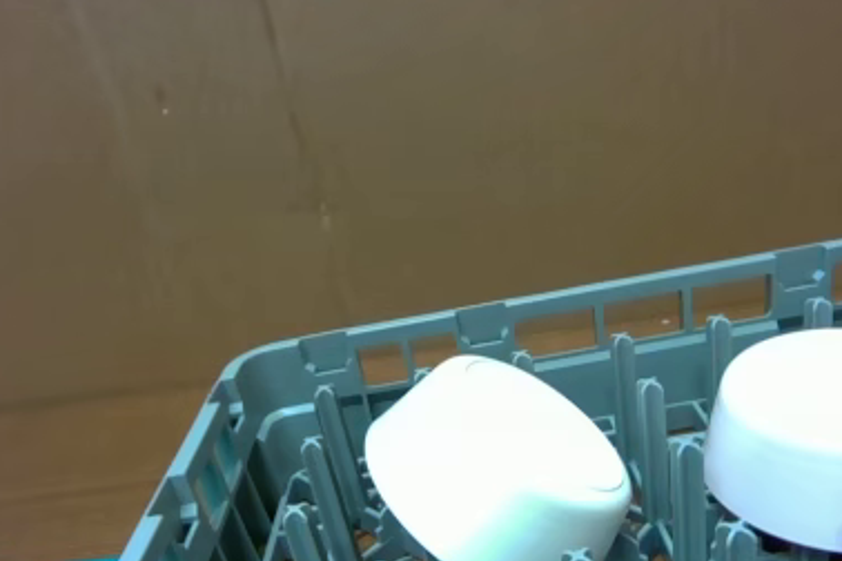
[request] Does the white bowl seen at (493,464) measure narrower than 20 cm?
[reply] yes
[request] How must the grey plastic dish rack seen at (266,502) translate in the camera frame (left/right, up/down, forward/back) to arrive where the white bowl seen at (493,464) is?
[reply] right: 12.4 cm, then up: 4.3 cm, then back: 15.3 cm
